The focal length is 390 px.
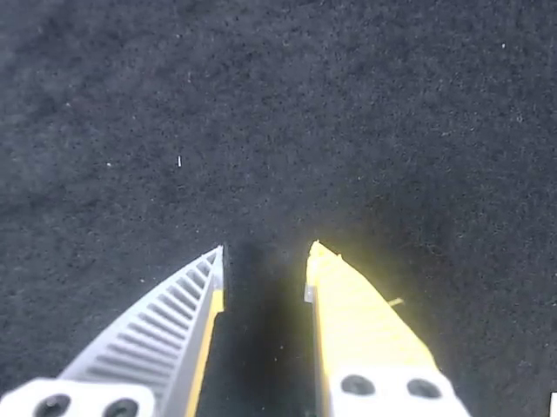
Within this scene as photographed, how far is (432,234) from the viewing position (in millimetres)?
152

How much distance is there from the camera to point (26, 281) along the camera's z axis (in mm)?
126

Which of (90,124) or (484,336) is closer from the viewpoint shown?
(90,124)

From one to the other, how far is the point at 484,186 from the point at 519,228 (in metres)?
0.024

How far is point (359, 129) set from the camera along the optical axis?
0.142 metres

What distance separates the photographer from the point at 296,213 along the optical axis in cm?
14.1

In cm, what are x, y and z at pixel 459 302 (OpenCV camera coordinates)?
(7.6, 3.9, 15.7)

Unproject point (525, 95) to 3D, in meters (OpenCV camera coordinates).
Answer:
(0.099, -0.042, 0.154)

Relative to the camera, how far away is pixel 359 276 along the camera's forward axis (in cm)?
11.2

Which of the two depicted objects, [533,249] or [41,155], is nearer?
[41,155]

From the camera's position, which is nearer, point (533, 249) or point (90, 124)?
point (90, 124)

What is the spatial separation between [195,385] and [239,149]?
0.245 ft

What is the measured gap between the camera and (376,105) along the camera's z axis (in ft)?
0.468

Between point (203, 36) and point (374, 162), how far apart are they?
0.073 meters

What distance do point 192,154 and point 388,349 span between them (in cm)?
8.4

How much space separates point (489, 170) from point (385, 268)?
5.6cm

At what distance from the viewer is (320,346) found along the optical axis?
9.0 centimetres

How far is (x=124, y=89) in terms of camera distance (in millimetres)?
125

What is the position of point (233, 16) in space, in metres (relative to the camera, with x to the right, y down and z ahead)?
(-0.011, -0.061, 0.129)

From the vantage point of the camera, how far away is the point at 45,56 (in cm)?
11.9

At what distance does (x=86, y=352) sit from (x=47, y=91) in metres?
0.081
